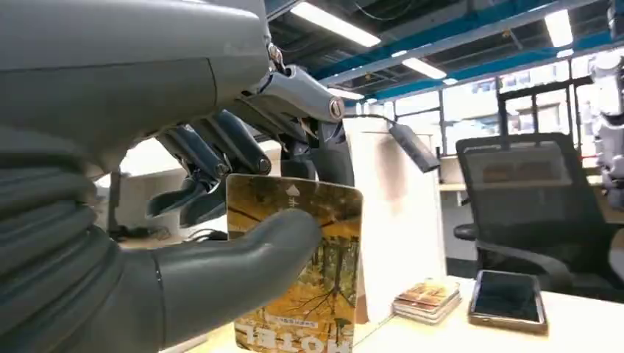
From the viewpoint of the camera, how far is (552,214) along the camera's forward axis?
37.22 inches

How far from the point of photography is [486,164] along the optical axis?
0.994 meters

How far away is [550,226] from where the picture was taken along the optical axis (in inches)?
36.80

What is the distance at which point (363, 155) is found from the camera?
0.354 metres

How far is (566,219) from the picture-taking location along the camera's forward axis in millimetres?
942

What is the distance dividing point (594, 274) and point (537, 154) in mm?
392

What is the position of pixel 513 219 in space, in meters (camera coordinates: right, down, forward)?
(0.587, 0.124, 0.937)

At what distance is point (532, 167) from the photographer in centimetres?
99.2

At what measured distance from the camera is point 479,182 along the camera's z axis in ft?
3.198

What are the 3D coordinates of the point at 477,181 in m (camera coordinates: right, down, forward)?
(0.497, 0.009, 0.976)

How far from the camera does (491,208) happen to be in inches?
37.28

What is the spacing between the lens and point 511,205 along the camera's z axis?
37.40 inches

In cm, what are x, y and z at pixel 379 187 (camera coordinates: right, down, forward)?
(7.3, 1.1, 37.2)
